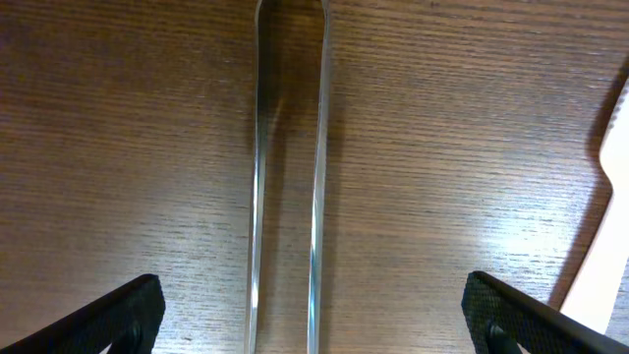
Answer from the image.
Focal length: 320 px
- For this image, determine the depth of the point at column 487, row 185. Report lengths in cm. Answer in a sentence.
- The photo places the point at column 487, row 185 at a depth of 12.8 cm.
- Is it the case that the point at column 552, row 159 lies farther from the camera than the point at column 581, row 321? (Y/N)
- N
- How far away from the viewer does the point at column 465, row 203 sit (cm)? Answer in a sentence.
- The distance between the lens and the point at column 465, row 203 is 13.2 cm.
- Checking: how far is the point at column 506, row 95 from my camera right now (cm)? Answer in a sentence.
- Measured from the camera, the point at column 506, row 95 is 11.4 cm away.
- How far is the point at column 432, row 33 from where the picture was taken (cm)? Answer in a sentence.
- The range from the camera to the point at column 432, row 33 is 10.6 cm.
